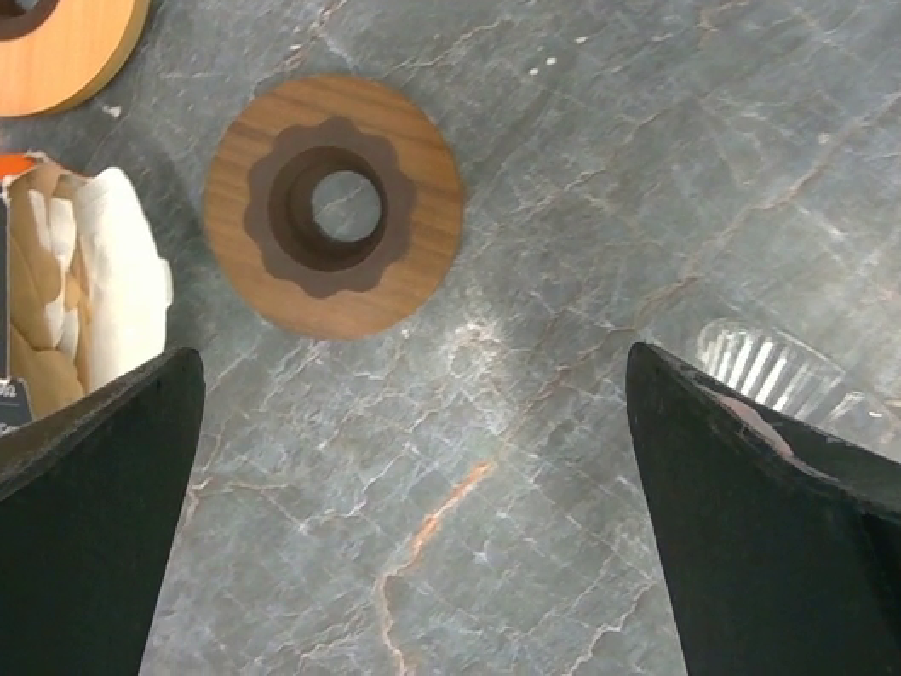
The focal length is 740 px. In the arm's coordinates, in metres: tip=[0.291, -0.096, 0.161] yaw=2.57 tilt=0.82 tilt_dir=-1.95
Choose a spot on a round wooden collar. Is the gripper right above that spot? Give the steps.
Round wooden collar: at (331, 123)
Spot straight below the gripper: (488, 284)
Error right in the picture: about -0.055 m
Error up in the picture: about 0.062 m
Picture right, in the arm's axes = (cos(yaw), sin(yaw)) = (cos(2.57), sin(2.57)) = (-0.841, 0.541)
Picture up, in the arm's axes = (-sin(yaw), cos(yaw)) = (-0.541, -0.841)
Move = error right * picture right + error up * picture up = -0.055 * (-0.841, 0.541) + 0.062 * (-0.541, -0.841) = (0.013, -0.082) m
Target = tip + move = (0.291, -0.096) + (0.013, -0.082) = (0.304, -0.178) m
Length of the move = sqrt(0.013^2 + (-0.082)^2) = 0.083 m
Lined up (within 0.02 m)? 0.083 >= 0.02, so no
